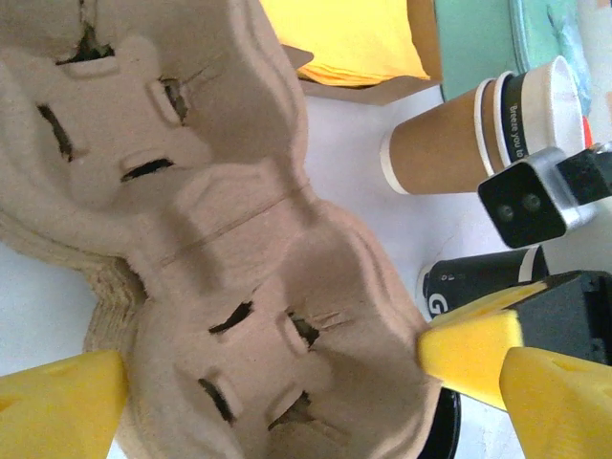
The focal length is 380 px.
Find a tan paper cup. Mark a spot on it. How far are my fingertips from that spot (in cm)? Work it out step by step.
Where the fingertips would meet: at (312, 368), depth: about 9.4 cm
Tan paper cup: at (430, 157), depth: about 28.9 cm
Ahead = object depth - fingertip depth = 28.9 - 9.4 = 19.5 cm
Right of the fingertips: about 9.4 cm
Down from the fingertips: about -9.0 cm
Total distance = sqrt(ahead^2 + right^2 + down^2) = sqrt(19.5^2 + 9.4^2 + (-9.0)^2) = 23.4 cm
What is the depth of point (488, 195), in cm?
20.4
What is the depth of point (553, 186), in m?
0.174
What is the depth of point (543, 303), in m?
0.142
